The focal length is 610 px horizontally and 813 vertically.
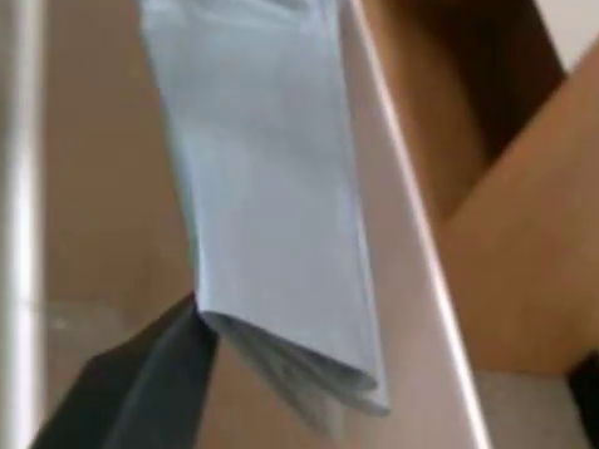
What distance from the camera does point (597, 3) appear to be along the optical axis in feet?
1.211

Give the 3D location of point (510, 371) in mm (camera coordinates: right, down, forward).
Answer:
(241, 127, 674)

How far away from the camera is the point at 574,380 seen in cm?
70.9

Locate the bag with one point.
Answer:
(269, 191)

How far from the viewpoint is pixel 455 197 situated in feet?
2.063

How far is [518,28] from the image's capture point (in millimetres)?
826

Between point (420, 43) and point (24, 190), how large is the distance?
2.018 ft

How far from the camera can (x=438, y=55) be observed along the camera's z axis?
738 millimetres

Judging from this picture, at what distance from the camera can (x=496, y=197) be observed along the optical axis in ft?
1.479

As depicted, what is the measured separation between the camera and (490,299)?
21.84 inches

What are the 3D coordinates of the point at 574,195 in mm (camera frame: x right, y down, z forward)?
(220, -17, 462)

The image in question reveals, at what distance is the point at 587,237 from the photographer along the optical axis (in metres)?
0.509
